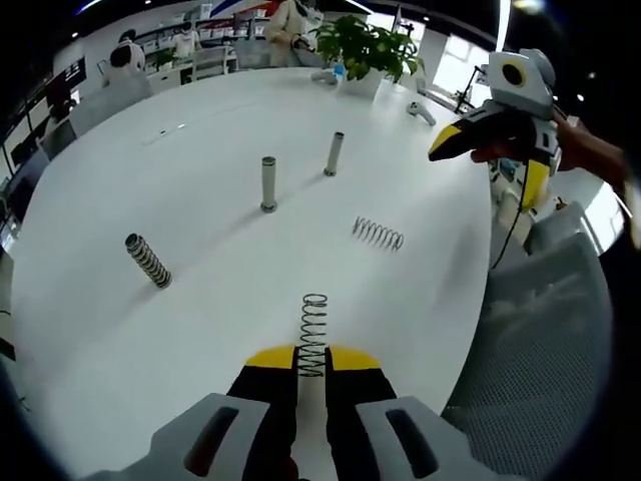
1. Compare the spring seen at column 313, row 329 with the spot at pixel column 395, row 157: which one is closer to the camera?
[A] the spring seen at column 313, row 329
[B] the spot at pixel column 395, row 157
A
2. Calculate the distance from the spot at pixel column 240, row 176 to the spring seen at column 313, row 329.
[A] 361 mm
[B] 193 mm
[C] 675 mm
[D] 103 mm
B
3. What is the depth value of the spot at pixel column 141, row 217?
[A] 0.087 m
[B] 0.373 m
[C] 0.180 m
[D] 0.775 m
C
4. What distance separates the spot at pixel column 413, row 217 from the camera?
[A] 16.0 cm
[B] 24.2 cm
B
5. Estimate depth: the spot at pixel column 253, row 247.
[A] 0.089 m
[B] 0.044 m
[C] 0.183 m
C
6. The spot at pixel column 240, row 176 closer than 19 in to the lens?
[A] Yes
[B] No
A
